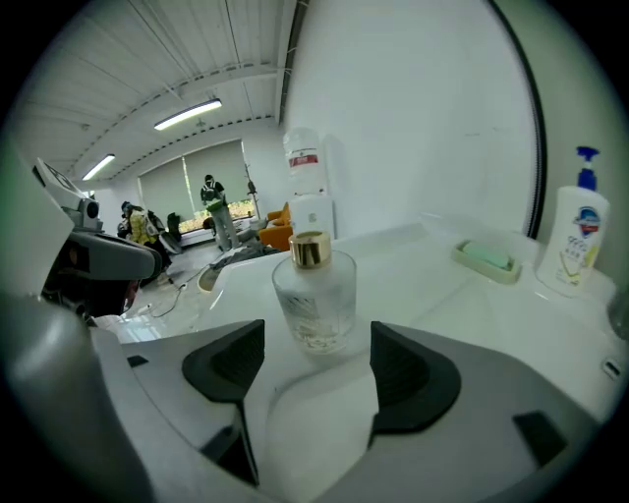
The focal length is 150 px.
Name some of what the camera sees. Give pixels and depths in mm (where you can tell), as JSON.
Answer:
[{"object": "bottle", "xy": [316, 296], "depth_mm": 101}, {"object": "soap dish", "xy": [486, 258]}]

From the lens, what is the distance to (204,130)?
104.22 inches

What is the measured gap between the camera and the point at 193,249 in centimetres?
334.3

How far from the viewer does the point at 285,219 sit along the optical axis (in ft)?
7.937

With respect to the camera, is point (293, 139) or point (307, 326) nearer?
point (307, 326)

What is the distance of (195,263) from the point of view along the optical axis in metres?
2.611

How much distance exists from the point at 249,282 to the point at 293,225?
100.5cm

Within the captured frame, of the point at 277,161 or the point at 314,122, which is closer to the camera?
the point at 314,122

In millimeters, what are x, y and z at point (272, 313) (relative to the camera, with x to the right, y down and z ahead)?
(-55, 82, 178)

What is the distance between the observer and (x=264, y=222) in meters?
3.107

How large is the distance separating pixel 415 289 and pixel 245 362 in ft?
0.744

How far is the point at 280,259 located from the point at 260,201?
382.4 centimetres

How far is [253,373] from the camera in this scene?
6.8cm

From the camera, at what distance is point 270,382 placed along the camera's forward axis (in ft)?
0.343

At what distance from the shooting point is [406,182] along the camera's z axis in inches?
16.33

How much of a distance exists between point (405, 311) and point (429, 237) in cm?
24.7

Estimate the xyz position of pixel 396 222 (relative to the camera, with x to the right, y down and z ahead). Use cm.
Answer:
(30.1, -10.2, 50.6)
